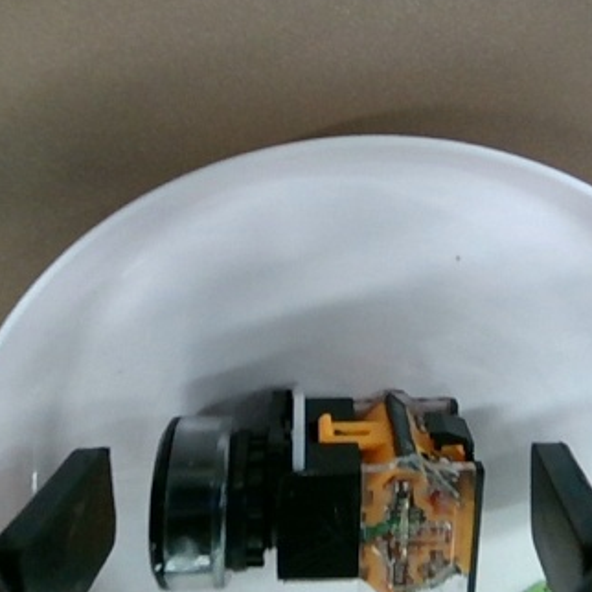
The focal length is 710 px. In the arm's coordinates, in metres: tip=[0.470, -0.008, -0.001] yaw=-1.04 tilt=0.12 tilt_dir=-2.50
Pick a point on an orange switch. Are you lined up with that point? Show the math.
Orange switch: at (317, 513)
Where the gripper would land: (321, 458)
Error right in the image ≈ 0.000 m
Error up in the image ≈ 0.002 m
Image right, in the arm's axes = (cos(yaw), sin(yaw)) = (cos(-1.04), sin(-1.04)) = (0.506, -0.862)
Image up, in the arm's axes = (-sin(yaw), cos(yaw)) = (0.862, 0.506)
Move = error right * image right + error up * image up = 0.000 * (0.506, -0.862) + 0.002 * (0.862, 0.506) = (0.002, 0.001) m
Goal = tip + move = (0.470, -0.008) + (0.002, 0.001) = (0.472, -0.007) m
Length of the move = sqrt(0.002^2 + 0.001^2) = 0.002 m
Lined up (within 0.02 m)? 0.002 < 0.02, so yes
